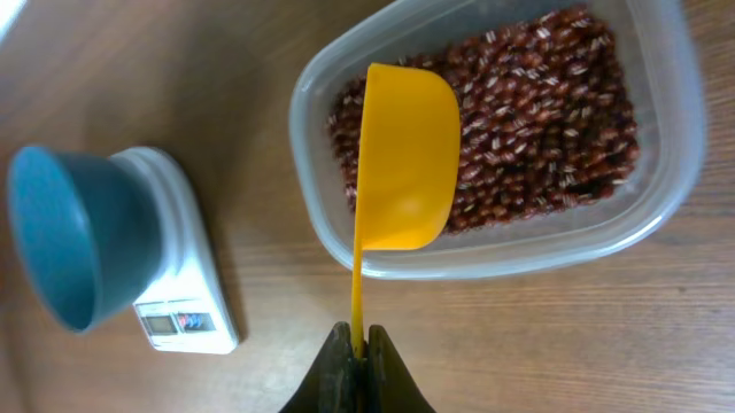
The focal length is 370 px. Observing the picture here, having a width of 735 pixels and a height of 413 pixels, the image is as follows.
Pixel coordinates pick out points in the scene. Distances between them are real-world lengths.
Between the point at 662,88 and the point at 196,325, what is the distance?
40.6 cm

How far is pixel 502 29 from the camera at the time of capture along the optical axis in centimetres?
16.6

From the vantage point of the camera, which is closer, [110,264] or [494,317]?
[494,317]

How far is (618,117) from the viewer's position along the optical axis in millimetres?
156

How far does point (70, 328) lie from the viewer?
0.34 m

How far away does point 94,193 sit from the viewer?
0.29 meters

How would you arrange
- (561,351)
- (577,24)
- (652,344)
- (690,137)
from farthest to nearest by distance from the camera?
(561,351), (652,344), (577,24), (690,137)

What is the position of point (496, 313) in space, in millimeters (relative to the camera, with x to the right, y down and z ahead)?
(82, 67, 231)

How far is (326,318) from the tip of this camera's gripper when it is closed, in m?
0.22

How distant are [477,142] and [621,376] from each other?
15.1 centimetres

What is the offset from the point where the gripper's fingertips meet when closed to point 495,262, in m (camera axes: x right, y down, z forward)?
(0.053, -0.012, 0.054)

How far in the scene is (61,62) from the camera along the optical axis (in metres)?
0.48

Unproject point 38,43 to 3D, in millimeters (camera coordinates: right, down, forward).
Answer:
(-447, -224, 507)

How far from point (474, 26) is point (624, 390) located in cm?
20.6

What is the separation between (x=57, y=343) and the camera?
26.23 inches

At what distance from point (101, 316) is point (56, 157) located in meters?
0.13

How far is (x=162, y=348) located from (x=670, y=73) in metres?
0.50

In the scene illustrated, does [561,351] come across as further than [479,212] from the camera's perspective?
Yes

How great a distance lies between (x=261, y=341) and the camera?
1.171ft

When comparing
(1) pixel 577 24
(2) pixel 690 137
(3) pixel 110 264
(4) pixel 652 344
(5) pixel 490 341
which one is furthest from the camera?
(3) pixel 110 264

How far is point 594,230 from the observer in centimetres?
13.4

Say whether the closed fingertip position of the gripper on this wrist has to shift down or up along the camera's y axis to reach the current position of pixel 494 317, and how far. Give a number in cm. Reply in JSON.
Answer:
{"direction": "down", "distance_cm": 3.5}

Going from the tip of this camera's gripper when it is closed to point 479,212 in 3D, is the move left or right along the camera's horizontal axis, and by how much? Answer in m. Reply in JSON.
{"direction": "right", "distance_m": 0.058}

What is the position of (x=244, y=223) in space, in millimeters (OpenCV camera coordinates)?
(-110, 16, 342)

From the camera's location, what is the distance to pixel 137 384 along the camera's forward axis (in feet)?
1.70

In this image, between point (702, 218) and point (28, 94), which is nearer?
point (702, 218)

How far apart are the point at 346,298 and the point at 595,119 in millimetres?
206
